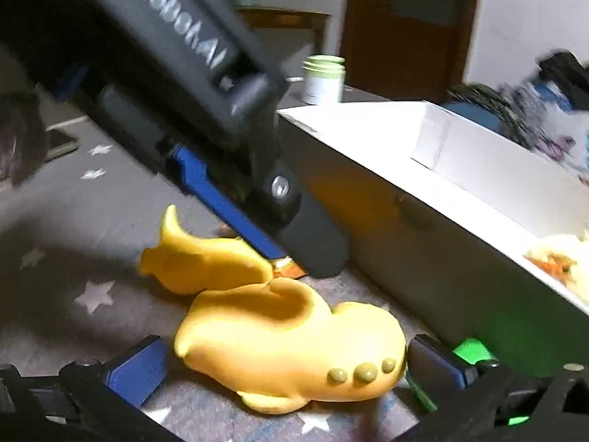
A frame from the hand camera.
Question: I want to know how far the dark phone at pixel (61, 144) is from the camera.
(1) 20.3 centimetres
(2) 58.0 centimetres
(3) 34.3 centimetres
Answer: 3

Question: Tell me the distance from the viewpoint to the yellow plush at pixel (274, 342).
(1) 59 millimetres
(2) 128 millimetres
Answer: 2

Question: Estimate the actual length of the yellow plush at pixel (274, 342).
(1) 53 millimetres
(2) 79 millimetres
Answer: 2

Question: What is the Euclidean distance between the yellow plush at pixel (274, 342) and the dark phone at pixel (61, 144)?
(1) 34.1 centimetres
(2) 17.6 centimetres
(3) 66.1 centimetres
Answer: 1

